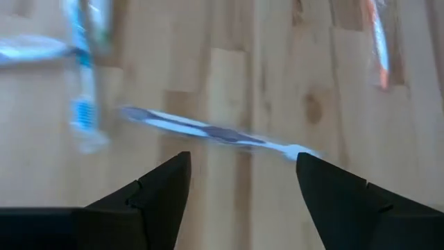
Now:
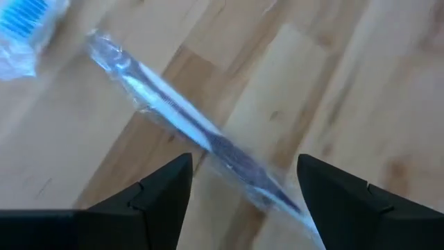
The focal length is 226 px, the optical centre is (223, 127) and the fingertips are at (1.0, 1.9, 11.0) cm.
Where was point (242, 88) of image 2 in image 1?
[207, 96]
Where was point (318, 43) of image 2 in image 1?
[236, 50]
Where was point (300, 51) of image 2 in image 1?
[229, 60]
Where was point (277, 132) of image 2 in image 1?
[237, 110]
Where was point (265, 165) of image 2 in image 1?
[238, 129]
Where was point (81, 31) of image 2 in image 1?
[109, 107]
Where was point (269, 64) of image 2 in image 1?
[215, 76]
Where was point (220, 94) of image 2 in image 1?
[198, 105]
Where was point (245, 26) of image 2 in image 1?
[193, 61]
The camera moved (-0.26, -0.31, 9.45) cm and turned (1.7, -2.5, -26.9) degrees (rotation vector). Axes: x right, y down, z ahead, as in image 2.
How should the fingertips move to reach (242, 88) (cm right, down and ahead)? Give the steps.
Same point in image 1: (207, 96)
Lens distortion: small
Corrected for the turn = (207, 96) rotated by (-1.7, 2.5, 26.9) degrees = (231, 101)
Shift in y = 101 − 88 = 13 px
Pixels from centre = 101 − 127 = -26 px
Depth = (focal length × move down − pixels from centre × move ahead) ÷ shift = (226 × (-0.31) − (-26) × 9.45) ÷ 13 = (-70.06 − (-245.7)) ÷ 13 = 175.64 ÷ 13 = 13.5 cm
Right of the camera = (x − centre x) × depth ÷ focal length = (242 − 223) × 13.5 ÷ 226 = 1.1 cm
Down from the camera = (y − centre y) × depth ÷ focal length = (88 − 127) × 13.5 ÷ 226 = -2.3 cm
From the fingertips = (right, down, depth) − fingertips = (1.1, -2.3, 13.5) − (1.0, 1.9, 11.0) = (0.1, -4.2, 2.5) cm
Is that point where the fingertips would close? no
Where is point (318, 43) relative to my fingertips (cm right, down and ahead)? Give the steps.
Same point in image 1: (236, 50)
Lens distortion: small
Corrected for the turn = (236, 50) rotated by (-1.7, 2.5, 26.9) degrees = (277, 73)
Shift in x = 277 − 318 = -41 px
Pixels from centre = 277 − 223 = 54 px
Depth = (focal length × move right − pixels from centre × move ahead) ÷ shift = (226 × (-0.26) − 54 × 9.45) ÷ (-41) = (-58.76 − 510.3) ÷ (-41) = -569.06 ÷ (-41) = 13.9 cm
Right of the camera = (x − centre x) × depth ÷ focal length = (318 − 223) × 13.9 ÷ 226 = 5.8 cm
Down from the camera = (y − centre y) × depth ÷ focal length = (43 − 127) × 13.9 ÷ 226 = -5.2 cm
From the fingertips = (right, down, depth) − fingertips = (5.8, -5.2, 13.9) − (1.0, 1.9, 11.0) = (4.8, -7.1, 2.9) cm
Is that point where the fingertips would close? no
